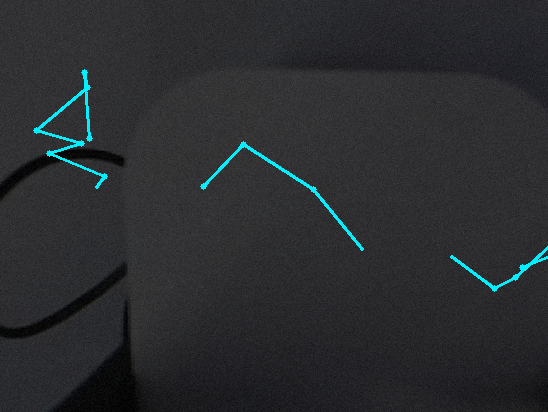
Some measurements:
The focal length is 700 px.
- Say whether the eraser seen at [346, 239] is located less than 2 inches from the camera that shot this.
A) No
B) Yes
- A)
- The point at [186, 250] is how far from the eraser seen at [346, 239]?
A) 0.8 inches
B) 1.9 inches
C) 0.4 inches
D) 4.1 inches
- A)
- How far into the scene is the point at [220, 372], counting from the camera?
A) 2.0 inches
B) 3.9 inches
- B)
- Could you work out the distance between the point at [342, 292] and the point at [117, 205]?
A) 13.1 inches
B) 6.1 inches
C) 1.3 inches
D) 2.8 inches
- D)
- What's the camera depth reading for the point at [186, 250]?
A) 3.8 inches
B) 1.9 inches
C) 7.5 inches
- A)
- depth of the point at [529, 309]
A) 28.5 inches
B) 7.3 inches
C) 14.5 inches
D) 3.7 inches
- D)
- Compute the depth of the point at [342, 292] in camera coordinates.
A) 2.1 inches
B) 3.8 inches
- B)
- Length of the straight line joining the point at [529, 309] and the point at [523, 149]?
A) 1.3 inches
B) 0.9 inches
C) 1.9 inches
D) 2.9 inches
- B)
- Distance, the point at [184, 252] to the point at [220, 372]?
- 0.7 inches
